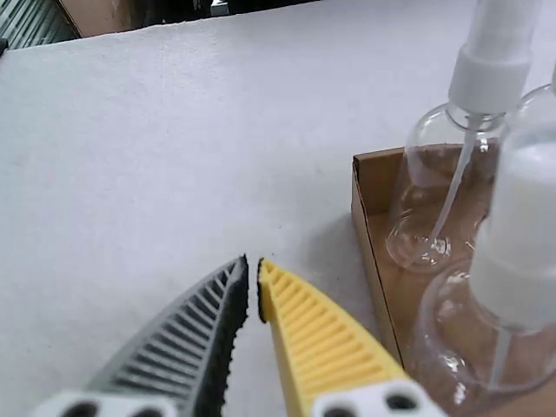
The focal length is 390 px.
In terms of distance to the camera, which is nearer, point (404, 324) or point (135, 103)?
point (404, 324)

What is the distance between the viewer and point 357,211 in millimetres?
213

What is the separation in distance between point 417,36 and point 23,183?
35.5cm

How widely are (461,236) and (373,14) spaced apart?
0.268 m

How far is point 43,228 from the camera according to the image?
10.75 inches

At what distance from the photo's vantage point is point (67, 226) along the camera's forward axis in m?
0.272

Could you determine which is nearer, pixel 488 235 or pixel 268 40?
pixel 488 235

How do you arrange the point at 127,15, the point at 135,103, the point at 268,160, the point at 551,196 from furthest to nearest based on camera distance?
the point at 127,15 > the point at 135,103 > the point at 268,160 > the point at 551,196

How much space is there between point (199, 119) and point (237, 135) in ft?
0.134

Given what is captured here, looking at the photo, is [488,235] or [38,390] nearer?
[488,235]

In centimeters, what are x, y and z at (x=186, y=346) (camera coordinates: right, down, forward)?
(-2.0, 3.1, 8.8)

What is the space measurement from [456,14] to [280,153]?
235 millimetres

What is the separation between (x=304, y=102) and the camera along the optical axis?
1.054ft

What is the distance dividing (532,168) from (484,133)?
7.1 centimetres

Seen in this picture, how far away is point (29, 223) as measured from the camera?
0.277 m

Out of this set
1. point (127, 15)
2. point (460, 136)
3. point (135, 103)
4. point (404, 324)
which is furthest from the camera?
point (127, 15)

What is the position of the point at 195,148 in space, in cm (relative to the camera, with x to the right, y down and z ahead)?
(-6.4, -4.8, 30.4)

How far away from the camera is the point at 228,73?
14.10 inches

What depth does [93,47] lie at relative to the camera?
414mm

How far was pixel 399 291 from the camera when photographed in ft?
0.707

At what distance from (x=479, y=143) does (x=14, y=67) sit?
0.456 metres

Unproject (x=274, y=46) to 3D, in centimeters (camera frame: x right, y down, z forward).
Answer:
(-0.3, -15.7, 37.6)

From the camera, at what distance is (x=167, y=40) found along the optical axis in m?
0.405
